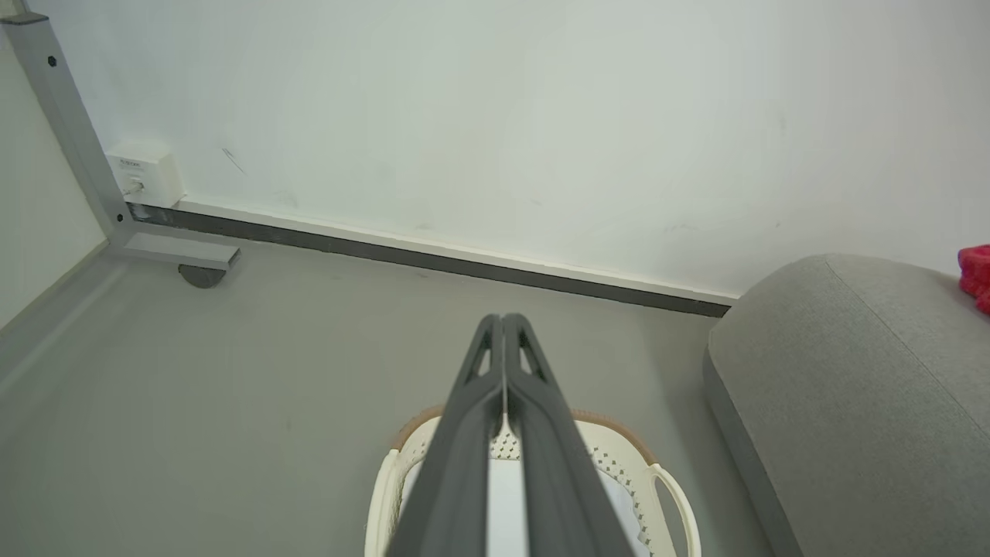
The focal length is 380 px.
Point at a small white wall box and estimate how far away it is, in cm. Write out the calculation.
Position in the image: (142, 169)
Edge pixels: (135, 142), (156, 206)
Span in the image = √((156 − 135)² + (206 − 142)²) = 67 px
True span ≈ 10.8 cm
Distance from the camera = focal length × true span / span in the image = 380 × 10.8 / 67 = 61.3 cm
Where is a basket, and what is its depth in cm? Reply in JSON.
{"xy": [650, 497], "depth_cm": 41.5}
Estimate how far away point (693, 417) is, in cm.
66.7
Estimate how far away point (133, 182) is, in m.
0.62
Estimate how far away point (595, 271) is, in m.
0.81
